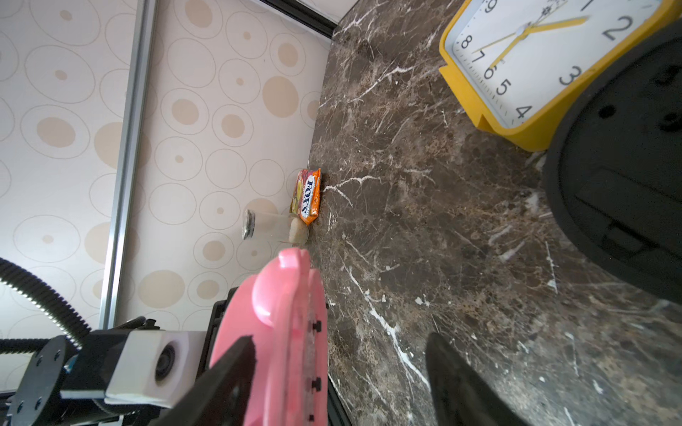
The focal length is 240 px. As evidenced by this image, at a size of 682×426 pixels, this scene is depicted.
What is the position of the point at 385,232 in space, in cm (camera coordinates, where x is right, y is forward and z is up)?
(6.6, 34.5, -2.9)

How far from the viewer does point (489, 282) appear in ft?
0.69

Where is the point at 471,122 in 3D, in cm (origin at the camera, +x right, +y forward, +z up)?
(13.6, 24.7, 8.6)

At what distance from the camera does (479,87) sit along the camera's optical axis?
0.21 meters

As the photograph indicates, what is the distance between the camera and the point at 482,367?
0.21 m

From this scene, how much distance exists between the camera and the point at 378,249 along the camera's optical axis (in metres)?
0.35

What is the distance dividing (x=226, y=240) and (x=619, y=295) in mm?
751

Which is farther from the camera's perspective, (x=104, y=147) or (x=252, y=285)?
(x=104, y=147)

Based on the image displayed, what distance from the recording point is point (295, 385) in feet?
0.29

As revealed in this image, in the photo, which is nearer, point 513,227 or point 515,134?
point 515,134

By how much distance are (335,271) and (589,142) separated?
1.280ft

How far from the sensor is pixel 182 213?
0.64 metres

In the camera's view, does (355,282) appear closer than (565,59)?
No

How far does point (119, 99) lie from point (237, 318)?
697mm

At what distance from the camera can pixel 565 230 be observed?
0.423ft

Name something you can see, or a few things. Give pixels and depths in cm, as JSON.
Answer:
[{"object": "pink alarm clock", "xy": [285, 332], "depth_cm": 8.8}]

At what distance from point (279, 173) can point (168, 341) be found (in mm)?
617

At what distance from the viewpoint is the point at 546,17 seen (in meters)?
0.17
